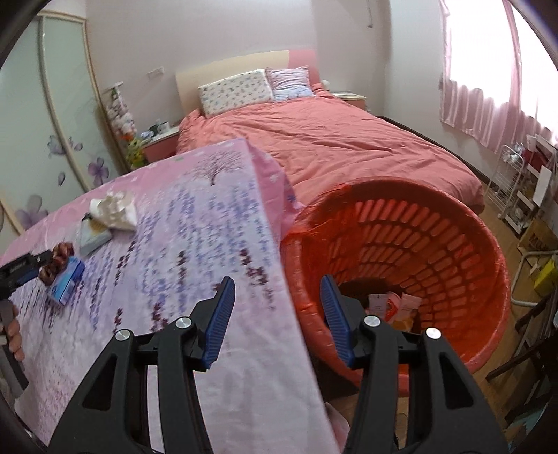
What's the range from the camera to pixel column 127, row 294? Use a full sentence. -> In this image, the depth of pixel column 127, row 294 is roughly 0.182 meters.
Depth of pixel column 101, row 267 from the viewer? Use a full sentence. -> The estimated depth of pixel column 101, row 267 from the camera is 0.210 meters.
is the camera less than 0.031 meters away from pixel column 435, row 355
(yes/no) -> no
Which sits in front relative to the camera, pixel column 380, row 64 or pixel column 115, row 148? Use a full sentence. -> Between pixel column 380, row 64 and pixel column 115, row 148, the lens is nearest to pixel column 115, row 148.
